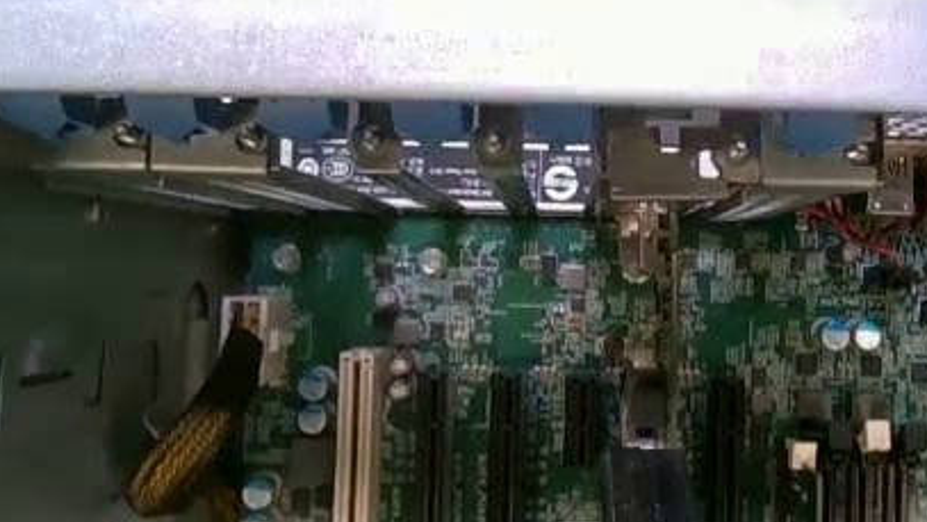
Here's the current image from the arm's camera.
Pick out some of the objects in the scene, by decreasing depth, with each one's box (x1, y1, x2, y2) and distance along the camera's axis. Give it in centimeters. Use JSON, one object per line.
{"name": "blue plastic object", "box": [781, 112, 866, 157], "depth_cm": 14.1}
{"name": "blue plastic object", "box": [522, 105, 597, 150], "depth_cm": 14.0}
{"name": "blue plastic object", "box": [255, 98, 348, 141], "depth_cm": 13.8}
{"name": "blue plastic object", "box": [125, 96, 257, 141], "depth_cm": 13.7}
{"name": "blue plastic object", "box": [392, 103, 469, 144], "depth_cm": 13.7}

